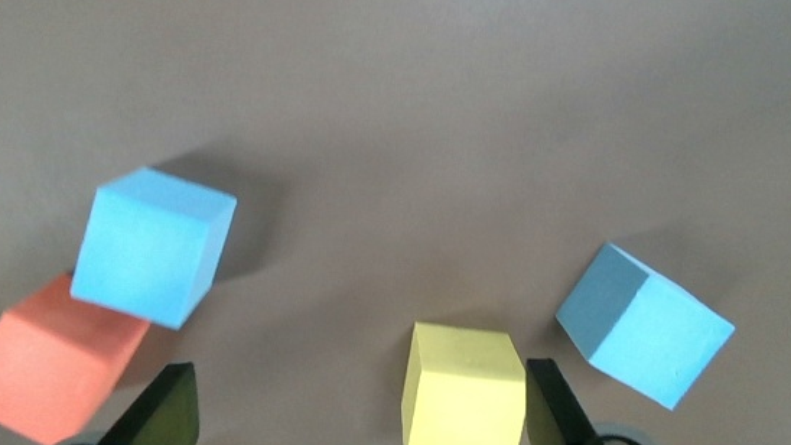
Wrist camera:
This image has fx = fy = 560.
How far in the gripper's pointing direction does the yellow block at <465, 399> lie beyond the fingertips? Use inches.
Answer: about 5.2 inches
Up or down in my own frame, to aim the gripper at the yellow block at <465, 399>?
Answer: down
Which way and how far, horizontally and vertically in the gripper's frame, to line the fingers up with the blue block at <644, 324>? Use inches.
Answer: 5.8 inches right, 1.7 inches down
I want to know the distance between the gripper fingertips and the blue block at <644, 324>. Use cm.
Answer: about 20.3 centimeters
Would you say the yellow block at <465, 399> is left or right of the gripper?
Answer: right
